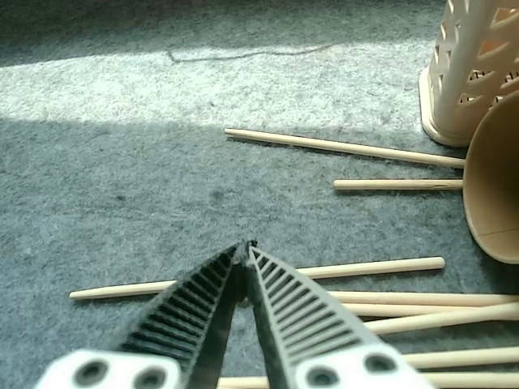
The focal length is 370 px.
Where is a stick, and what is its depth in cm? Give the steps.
Location: (339, 184)
Edge pixels: (333, 184), (461, 184)
Apparent size = 461 − 333 = 128 px
Physical size ≈ 6.7 cm
Depth = focal length × physical size / apparent size = 370 × 6.7 / 128 = 19.4 cm
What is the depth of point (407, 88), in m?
0.25
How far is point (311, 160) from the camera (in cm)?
22.6
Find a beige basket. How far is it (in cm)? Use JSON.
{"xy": [473, 70], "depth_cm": 17.9}
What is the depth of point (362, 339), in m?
0.08
